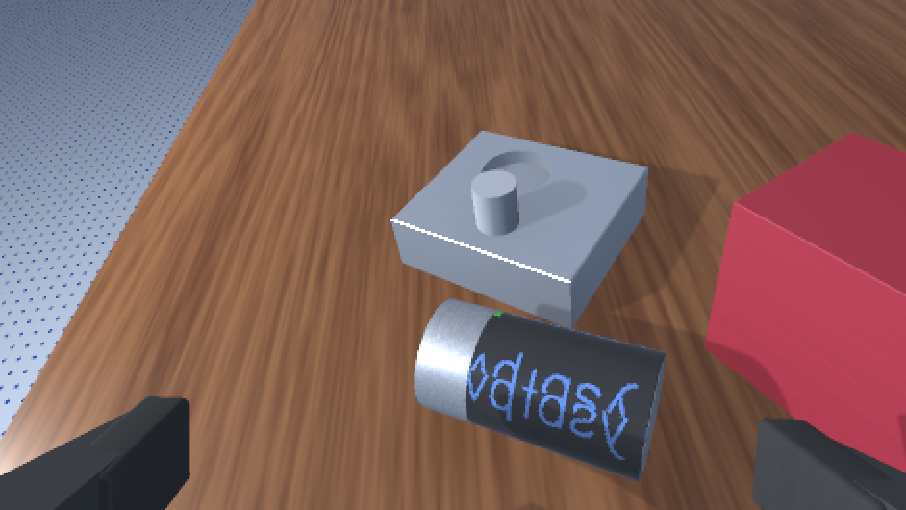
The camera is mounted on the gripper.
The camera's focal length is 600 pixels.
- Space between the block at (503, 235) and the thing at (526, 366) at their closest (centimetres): 1.7 centimetres
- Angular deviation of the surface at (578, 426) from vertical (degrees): 30°
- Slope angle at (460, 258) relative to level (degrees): 90°
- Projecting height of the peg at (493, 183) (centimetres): 1.7 centimetres
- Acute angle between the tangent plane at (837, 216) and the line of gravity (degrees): 90°
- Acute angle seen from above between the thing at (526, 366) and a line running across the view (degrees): 24°
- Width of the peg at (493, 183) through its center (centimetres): 1.5 centimetres
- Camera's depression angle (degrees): 43°
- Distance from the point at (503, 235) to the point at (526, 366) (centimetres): 6.1 centimetres
